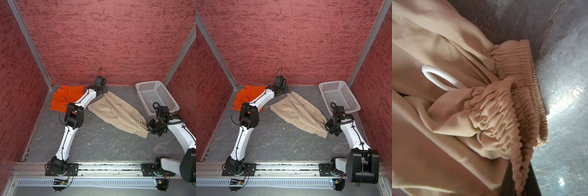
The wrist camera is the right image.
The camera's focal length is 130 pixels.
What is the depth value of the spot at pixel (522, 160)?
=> 7.7 cm.
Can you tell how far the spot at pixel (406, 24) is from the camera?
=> 15.4 cm.
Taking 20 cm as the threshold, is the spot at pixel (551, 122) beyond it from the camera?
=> No.
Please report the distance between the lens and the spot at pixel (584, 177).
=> 17.1 cm.
